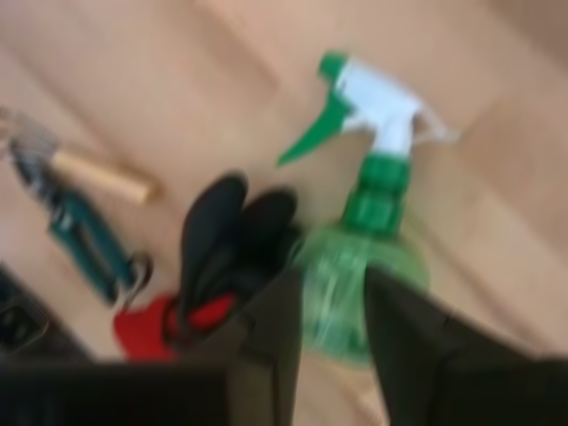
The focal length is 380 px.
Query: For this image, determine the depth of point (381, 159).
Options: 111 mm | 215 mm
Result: 215 mm
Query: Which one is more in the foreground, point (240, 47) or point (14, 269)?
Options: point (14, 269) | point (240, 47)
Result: point (240, 47)
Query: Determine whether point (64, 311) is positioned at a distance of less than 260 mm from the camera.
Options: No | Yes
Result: No
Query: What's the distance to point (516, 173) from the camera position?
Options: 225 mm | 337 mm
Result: 225 mm
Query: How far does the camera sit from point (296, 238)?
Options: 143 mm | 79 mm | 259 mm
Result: 259 mm
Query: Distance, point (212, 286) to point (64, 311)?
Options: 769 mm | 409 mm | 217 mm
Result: 217 mm
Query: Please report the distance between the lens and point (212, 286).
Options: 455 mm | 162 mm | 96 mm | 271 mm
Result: 271 mm
